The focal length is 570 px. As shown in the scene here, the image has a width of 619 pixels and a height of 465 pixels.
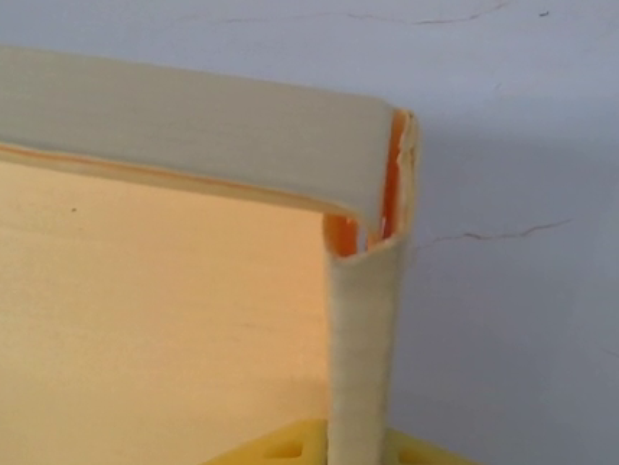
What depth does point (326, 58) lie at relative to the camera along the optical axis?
365 millimetres

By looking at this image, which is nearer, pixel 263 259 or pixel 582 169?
pixel 263 259

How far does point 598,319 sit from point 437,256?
2.89 inches

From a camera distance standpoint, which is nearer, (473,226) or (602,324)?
(602,324)

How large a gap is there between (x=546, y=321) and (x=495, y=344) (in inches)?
0.93

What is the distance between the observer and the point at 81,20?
1.493 feet

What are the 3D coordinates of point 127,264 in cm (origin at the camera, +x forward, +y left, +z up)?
(9.9, 3.1, -0.6)

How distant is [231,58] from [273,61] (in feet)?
0.102

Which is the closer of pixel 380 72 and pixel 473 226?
pixel 473 226

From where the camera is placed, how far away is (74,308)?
104 mm

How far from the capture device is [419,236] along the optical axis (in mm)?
270

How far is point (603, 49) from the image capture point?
31.7 centimetres

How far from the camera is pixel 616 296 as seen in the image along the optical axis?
230 millimetres

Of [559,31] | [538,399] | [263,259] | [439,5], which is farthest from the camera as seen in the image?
[439,5]

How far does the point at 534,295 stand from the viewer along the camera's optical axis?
9.40 inches

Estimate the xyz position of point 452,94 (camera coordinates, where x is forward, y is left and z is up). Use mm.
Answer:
(322, -82, 78)

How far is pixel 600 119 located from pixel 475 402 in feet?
0.554

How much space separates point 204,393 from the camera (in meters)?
0.110

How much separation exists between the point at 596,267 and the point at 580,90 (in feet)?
0.377

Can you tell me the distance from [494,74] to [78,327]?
11.25 inches

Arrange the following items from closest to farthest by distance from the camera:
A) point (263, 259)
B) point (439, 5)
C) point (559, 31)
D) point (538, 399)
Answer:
point (263, 259) → point (538, 399) → point (559, 31) → point (439, 5)

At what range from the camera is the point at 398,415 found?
22.1 cm

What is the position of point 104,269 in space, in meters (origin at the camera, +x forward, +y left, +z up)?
(0.100, 0.035, -0.006)
